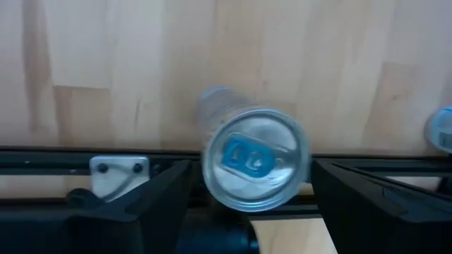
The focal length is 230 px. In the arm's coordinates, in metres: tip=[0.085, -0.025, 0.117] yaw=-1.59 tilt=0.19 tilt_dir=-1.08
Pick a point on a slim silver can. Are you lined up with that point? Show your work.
Slim silver can: at (256, 168)
Spot straight below the gripper: (249, 169)
Offset right in the picture: about 0.003 m
Offset up in the picture: about 0.000 m
Picture right, in the arm's axes = (cos(yaw), sin(yaw)) = (cos(-1.59), sin(-1.59)) = (-0.019, -1.000)
Picture up, in the arm's axes = (-sin(yaw), cos(yaw)) = (1.000, -0.019)
Move = offset right * picture right + offset up * picture up = 0.003 * (-0.019, -1.000) + 0.000 * (1.000, -0.019) = (0.000, -0.003) m
Target = tip + move = (0.085, -0.025) + (0.000, -0.003) = (0.085, -0.028) m
Length of the move = sqrt(0.000^2 + (-0.003)^2) = 0.003 m
Lined up (within 0.02 m)? 0.003 < 0.02, so yes
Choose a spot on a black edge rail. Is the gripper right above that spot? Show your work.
Black edge rail: at (395, 161)
Spot straight below the gripper: (249, 169)
Offset right in the picture: about 0.217 m
Offset up in the picture: about -0.063 m, ignoring height (the point only appears above the landing spot because of the viewpoint)
Picture right, in the arm's axes = (cos(yaw), sin(yaw)) = (cos(-1.59), sin(-1.59)) = (-0.019, -1.000)
Picture up, in the arm's axes = (-sin(yaw), cos(yaw)) = (1.000, -0.019)
Move = offset right * picture right + offset up * picture up = 0.217 * (-0.019, -1.000) + (-0.063) * (1.000, -0.019) = (-0.067, -0.216) m
Target = tip + move = (0.085, -0.025) + (-0.067, -0.216) = (0.018, -0.241) m
Length of the move = sqrt((-0.067)^2 + (-0.216)^2) = 0.226 m
Lined up (within 0.02 m)? 0.226 >= 0.02, so no
